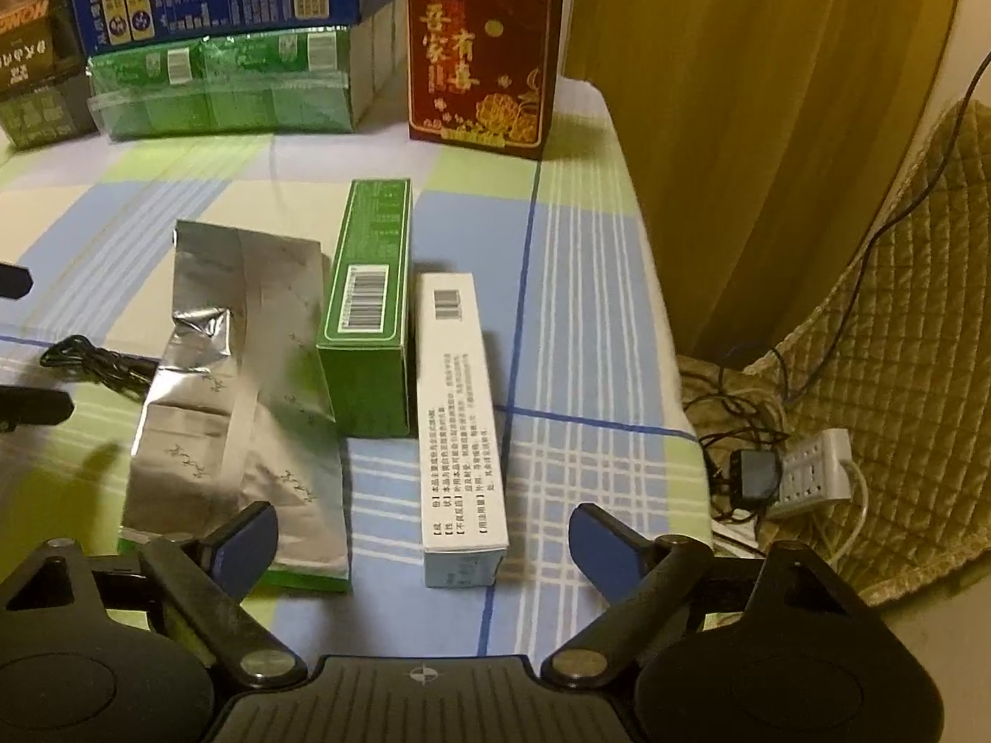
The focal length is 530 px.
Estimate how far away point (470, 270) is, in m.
0.29
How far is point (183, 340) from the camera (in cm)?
18.4
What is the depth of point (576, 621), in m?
0.17
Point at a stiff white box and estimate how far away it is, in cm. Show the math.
Pixel: (461, 418)
Endpoints: (418, 431), (495, 428)
Size in pixels = √((495 - 418)² + (431 - 428)²) = 77 px
True size ≈ 2.6 cm
Distance from the camera = focal length × true size / size in pixels = 530 × 2.6 / 77 = 17.9 cm
